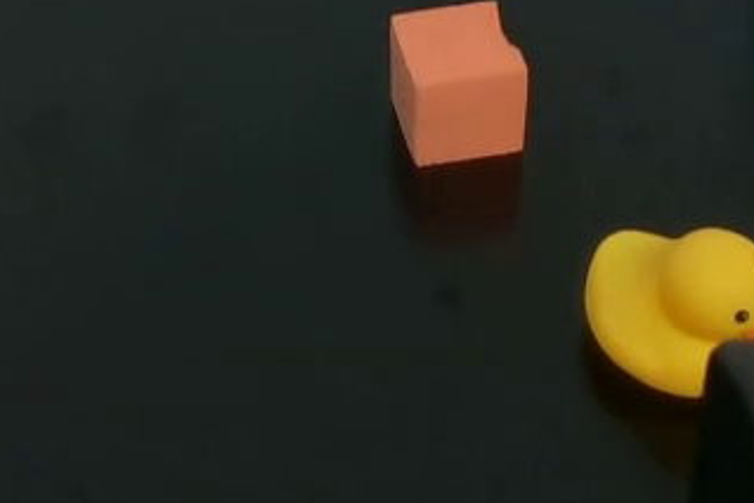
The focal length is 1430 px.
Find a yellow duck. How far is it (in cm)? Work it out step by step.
Location: (665, 298)
Opposite edges: (682, 237), (686, 395)
Size in pixels = √((686 - 682)² + (395 - 237)²) = 158 px
Actual size ≈ 4.5 cm
Depth = focal length · actual size / size in pixels = 1430 · 4.5 / 158 = 40.7 cm
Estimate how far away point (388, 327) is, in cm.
44.4
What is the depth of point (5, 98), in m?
0.541
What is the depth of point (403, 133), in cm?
51.1
